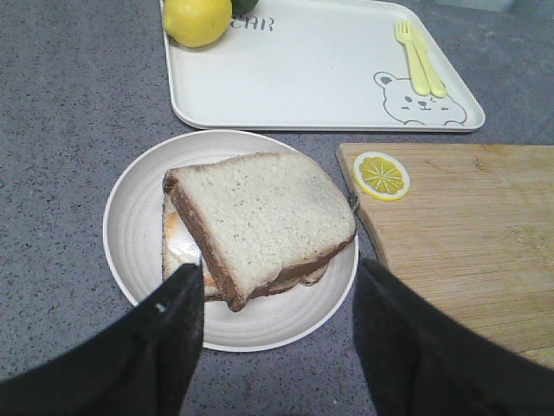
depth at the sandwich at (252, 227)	30.3 centimeters
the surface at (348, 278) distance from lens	33.0 centimeters
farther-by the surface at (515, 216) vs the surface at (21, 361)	16.3 centimeters
